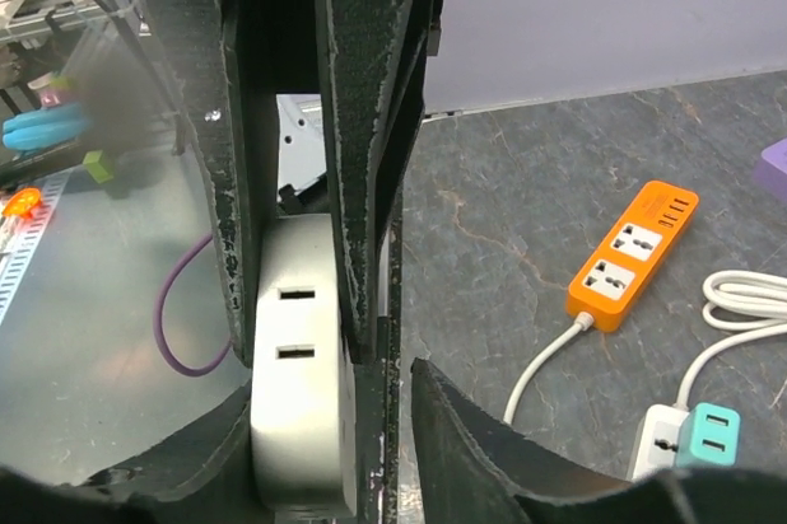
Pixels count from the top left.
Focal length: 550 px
When the orange power strip at pixel <632, 255> is dragged toward the photo's centre, which side of it trails, right or left?
Answer: Right
If the image were rotated 180 degrees, which side would the orange power strip at pixel <632, 255> be on, left or right?
Answer: Left
Pushing the teal adapter at pixel <715, 433> from its right side in the image, would it travel toward the middle or the edge of the photo?
Answer: The middle
